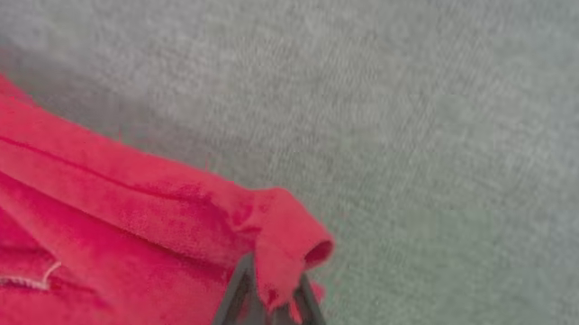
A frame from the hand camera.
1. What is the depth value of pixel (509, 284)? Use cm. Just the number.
14.1
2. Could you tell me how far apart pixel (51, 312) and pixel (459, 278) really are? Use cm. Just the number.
12.7
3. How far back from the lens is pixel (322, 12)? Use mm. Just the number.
145
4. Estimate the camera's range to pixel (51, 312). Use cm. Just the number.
13.1
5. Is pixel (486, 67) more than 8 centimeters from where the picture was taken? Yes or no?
Yes.
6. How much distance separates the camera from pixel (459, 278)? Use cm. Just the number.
14.1
